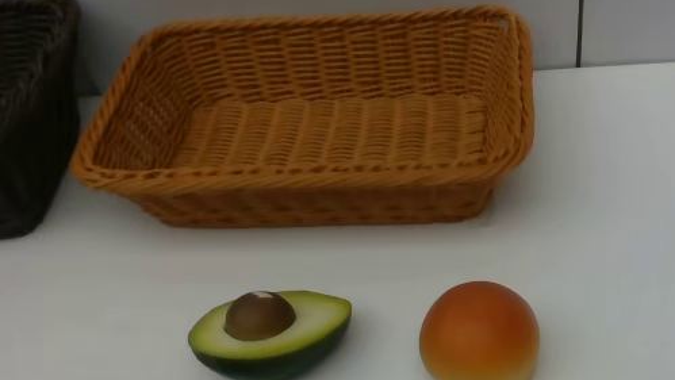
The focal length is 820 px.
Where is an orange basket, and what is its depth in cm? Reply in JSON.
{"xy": [346, 119], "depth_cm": 65.9}
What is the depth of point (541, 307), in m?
0.505
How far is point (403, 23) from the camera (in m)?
0.629
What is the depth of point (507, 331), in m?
0.434
